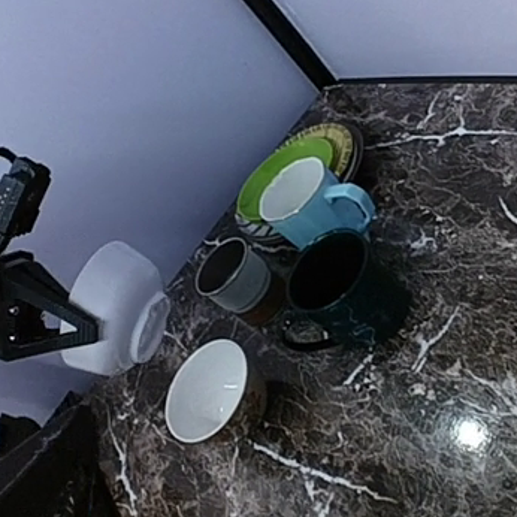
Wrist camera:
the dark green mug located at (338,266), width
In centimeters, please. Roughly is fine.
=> Roughly 11 cm.
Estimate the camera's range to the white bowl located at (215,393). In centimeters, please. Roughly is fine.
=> Roughly 50 cm.
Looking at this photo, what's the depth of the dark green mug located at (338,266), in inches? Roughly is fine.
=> Roughly 20 in.
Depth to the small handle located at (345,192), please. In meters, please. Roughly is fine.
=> Roughly 0.48 m.
